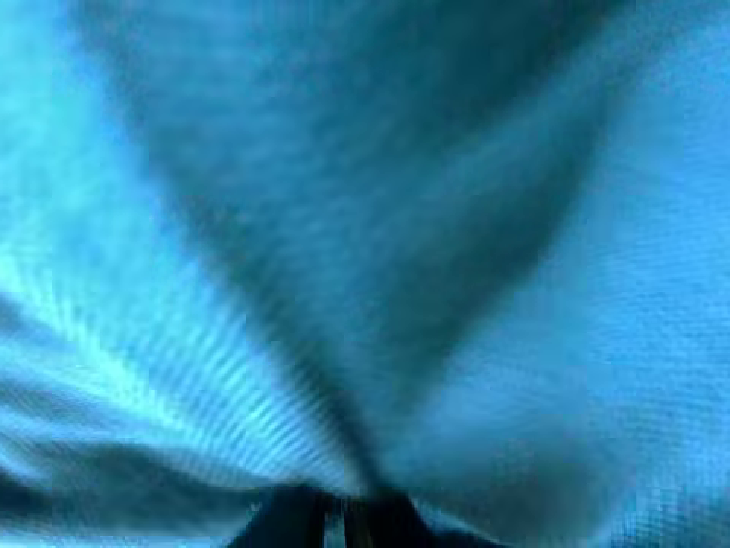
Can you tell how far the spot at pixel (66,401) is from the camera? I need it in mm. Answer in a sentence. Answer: The depth is 85 mm.
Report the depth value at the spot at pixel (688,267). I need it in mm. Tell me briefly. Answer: Maybe 78 mm.
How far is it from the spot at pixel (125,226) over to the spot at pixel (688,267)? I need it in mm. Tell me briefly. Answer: 85 mm
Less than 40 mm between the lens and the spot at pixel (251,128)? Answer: nope
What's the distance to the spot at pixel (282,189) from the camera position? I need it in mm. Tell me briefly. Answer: 68 mm or so.
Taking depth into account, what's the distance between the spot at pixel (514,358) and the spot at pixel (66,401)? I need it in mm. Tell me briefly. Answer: Roughly 79 mm.
